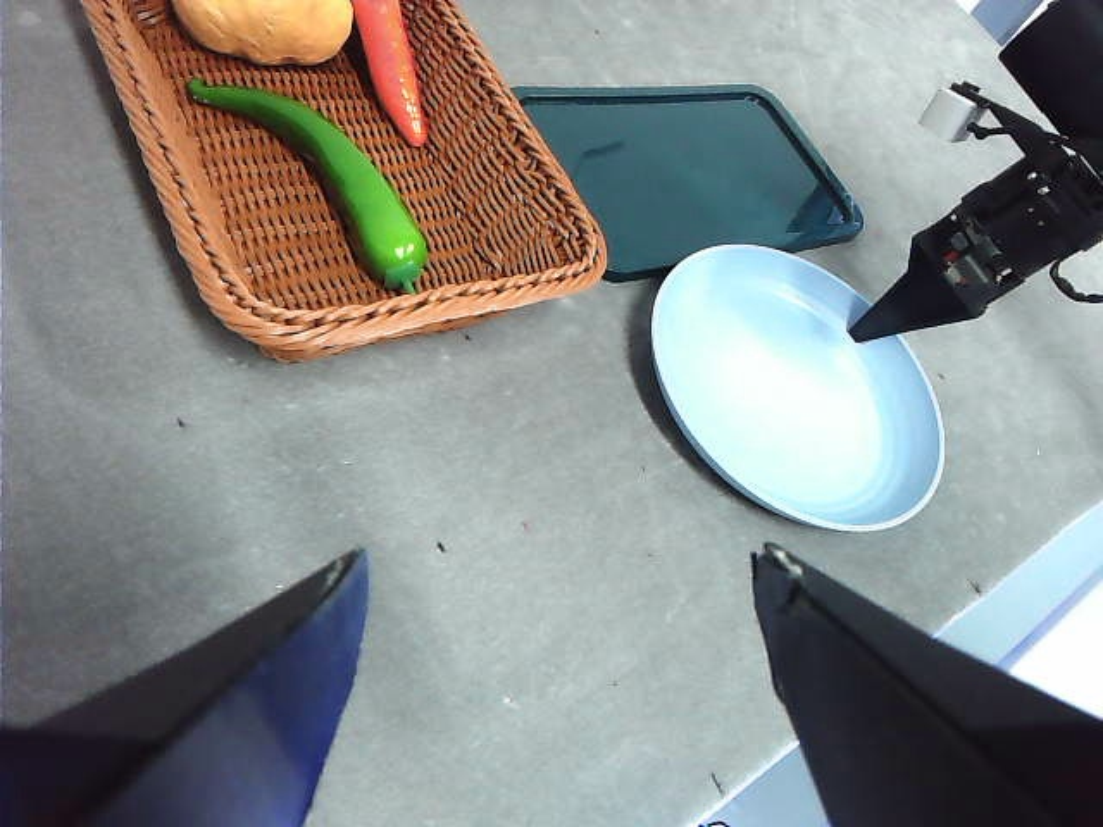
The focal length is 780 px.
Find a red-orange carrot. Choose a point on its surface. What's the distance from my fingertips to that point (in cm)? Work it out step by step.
Where the fingertips would meet: at (564, 572), depth ≈ 13.3 cm
Red-orange carrot: at (395, 71), depth ≈ 44.8 cm
Ahead = object depth - fingertip depth = 44.8 - 13.3 = 31.5 cm
Right of the fingertips ≈ -9.6 cm
Down from the fingertips ≈ -22.2 cm
Total distance = sqrt(ahead^2 + right^2 + down^2) = sqrt(31.5^2 + (-9.6)^2 + (-22.2)^2) = 39.7 cm
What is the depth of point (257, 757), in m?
0.092
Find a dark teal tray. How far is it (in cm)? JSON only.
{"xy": [690, 166], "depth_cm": 56.3}
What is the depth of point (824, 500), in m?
0.447
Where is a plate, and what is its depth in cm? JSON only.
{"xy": [795, 398], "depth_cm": 48.3}
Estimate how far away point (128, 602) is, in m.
0.292
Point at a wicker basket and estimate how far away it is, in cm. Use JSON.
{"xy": [431, 293], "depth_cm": 33.5}
